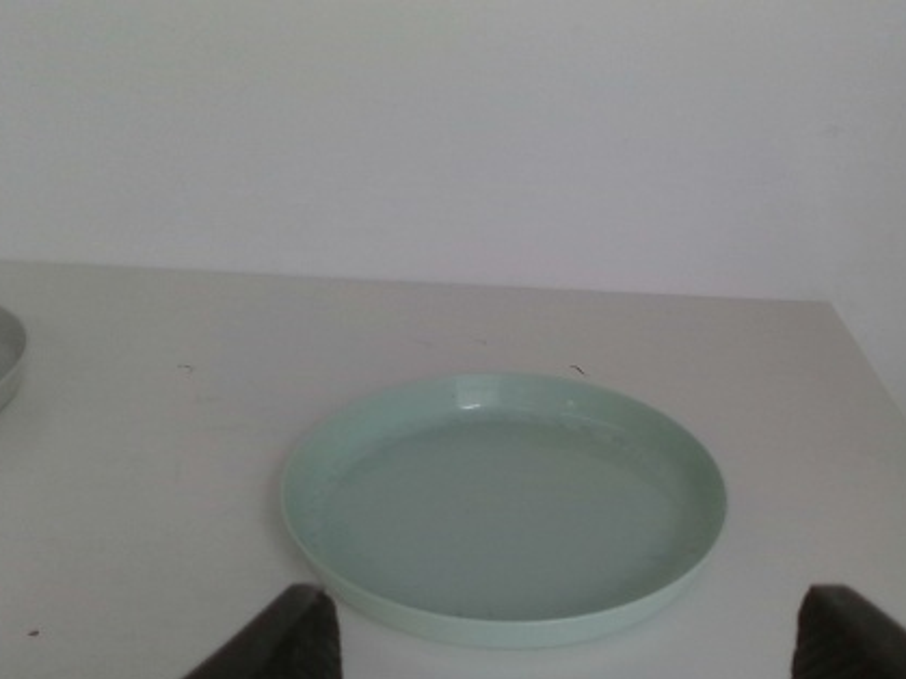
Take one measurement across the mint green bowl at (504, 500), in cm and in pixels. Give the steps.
Real size ≈ 17.9 cm
Opposite edges: (284, 511), (723, 511)
Size in the image = 723 - 284 = 439 px
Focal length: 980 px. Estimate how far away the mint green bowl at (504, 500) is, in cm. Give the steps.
Depth = focal length · real size / size in the image = 980 · 17.9 / 439 = 40.0 cm
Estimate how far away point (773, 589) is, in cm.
38.7
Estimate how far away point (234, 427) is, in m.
0.477
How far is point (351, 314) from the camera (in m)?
0.601
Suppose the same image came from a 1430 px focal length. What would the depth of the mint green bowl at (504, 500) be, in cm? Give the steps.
Depth = focal length · real size / size in the image = 1430 · 17.9 / 439 = 58.3 cm
